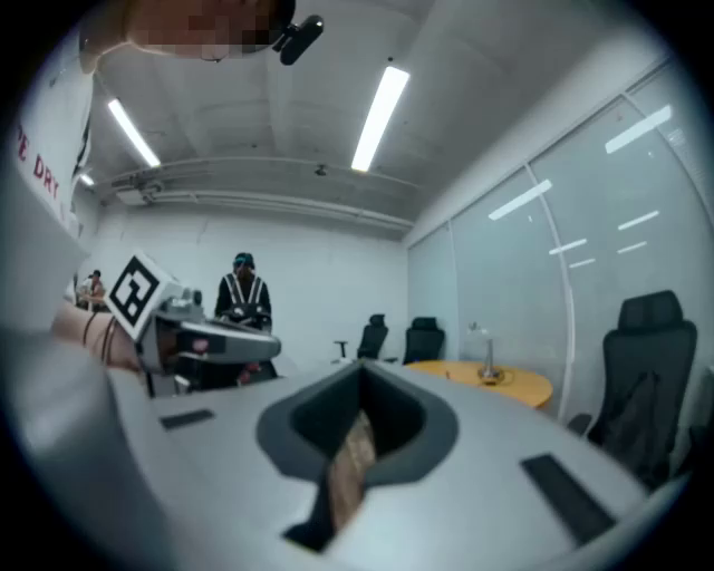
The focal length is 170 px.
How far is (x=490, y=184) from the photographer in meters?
1.32

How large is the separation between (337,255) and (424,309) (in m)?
1.68

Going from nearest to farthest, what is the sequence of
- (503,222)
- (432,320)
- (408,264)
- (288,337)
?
1. (503,222)
2. (432,320)
3. (288,337)
4. (408,264)

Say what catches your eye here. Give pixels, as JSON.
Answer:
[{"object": "vest", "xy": [243, 299]}, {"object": "lamp", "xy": [486, 357]}]

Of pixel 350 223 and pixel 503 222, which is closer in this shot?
pixel 503 222

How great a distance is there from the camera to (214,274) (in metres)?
2.33

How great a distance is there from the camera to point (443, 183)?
206.7 centimetres

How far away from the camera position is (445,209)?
2023 millimetres

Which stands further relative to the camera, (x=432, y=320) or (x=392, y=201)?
(x=392, y=201)

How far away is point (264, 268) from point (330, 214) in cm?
141.3

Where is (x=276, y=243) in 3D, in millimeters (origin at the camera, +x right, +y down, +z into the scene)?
(-1489, -663, 2700)

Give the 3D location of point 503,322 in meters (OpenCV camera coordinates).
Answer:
(1.225, 0.356, 1.167)

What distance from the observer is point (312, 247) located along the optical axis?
2832mm

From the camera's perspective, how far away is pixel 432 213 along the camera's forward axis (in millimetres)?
2315

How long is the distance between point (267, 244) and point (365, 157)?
210.7 cm

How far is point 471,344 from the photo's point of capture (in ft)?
4.83

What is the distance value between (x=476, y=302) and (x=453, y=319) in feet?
1.23

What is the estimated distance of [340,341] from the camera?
233.4 centimetres
